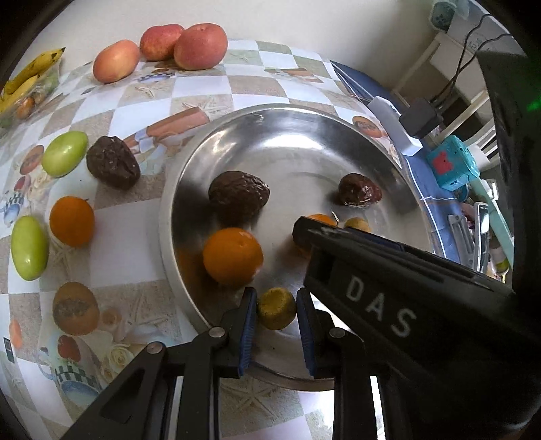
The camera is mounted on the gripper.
### I'm curious how wide the orange near (x=232, y=253) is. (in m) Roughly is fine.
0.03 metres.

### How far away does the orange near (x=232, y=253) sit from the point where this was shot?
A) 0.07 metres B) 0.11 metres
B

### I want the one farther from the camera, the steel bowl near (x=301, y=150) or the dark brown fruit near (x=237, y=194).
A) the dark brown fruit B) the steel bowl
B

